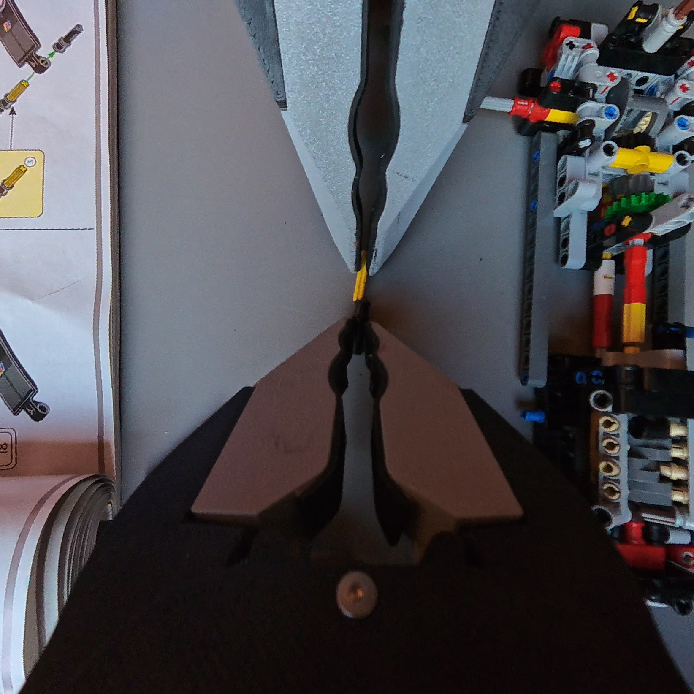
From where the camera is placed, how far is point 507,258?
0.161 m

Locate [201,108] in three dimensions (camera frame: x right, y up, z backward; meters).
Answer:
(-0.067, 0.110, -0.163)

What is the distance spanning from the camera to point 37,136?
0.154m

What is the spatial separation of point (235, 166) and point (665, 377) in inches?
7.40

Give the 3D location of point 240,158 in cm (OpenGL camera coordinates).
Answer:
(-4.9, 8.7, -16.1)

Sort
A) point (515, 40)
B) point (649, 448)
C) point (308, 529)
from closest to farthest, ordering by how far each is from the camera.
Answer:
point (308, 529), point (515, 40), point (649, 448)

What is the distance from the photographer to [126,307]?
15.3 cm

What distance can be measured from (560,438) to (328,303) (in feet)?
0.375

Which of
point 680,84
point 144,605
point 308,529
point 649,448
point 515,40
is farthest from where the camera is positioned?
point 680,84

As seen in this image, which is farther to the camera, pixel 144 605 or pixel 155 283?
pixel 155 283

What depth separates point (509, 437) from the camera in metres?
0.078

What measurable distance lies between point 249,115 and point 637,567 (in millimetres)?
248

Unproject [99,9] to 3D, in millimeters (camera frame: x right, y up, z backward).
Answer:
(-109, 149, -160)

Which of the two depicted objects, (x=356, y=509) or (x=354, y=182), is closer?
(x=354, y=182)

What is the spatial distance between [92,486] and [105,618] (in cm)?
9.8

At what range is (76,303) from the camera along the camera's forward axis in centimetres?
14.6

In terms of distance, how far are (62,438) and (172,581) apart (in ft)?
0.402

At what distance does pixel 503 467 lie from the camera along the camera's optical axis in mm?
71

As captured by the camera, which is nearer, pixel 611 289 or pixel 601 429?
pixel 601 429

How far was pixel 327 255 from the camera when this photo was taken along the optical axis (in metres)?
0.158

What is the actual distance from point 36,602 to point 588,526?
0.157m

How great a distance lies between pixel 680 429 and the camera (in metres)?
0.122

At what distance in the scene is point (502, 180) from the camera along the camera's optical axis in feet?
0.542
